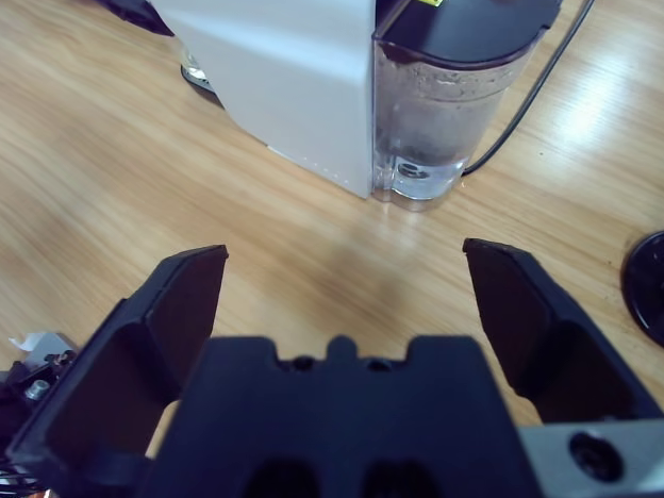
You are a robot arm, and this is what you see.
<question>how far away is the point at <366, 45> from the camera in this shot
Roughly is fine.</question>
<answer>16 centimetres</answer>
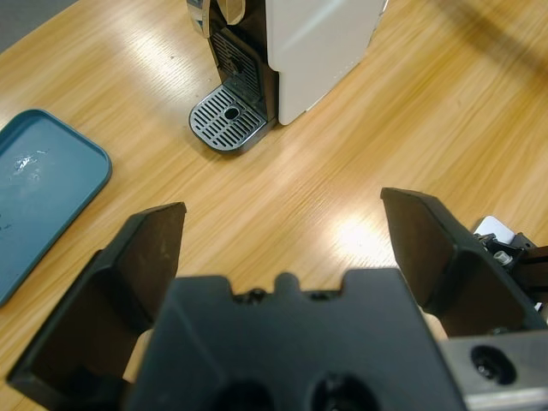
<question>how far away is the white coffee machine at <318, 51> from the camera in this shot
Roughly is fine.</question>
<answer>27 centimetres</answer>
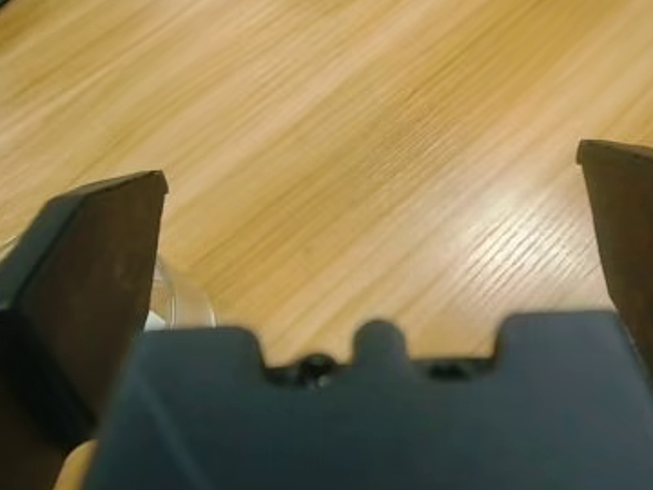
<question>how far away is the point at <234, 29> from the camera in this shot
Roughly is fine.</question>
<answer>31 centimetres</answer>
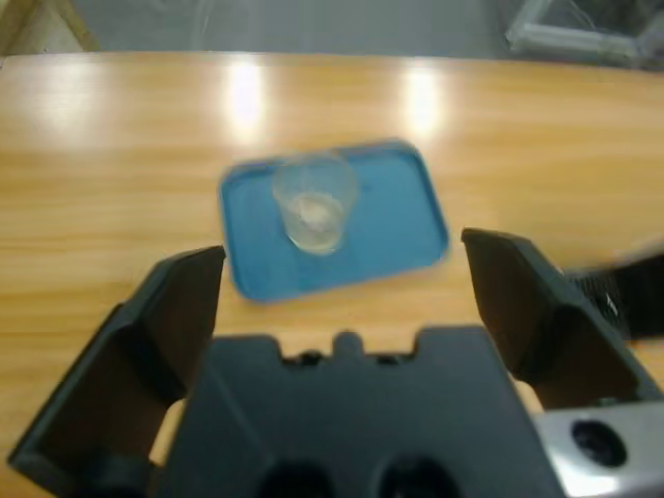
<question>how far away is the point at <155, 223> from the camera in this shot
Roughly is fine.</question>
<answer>33 centimetres</answer>
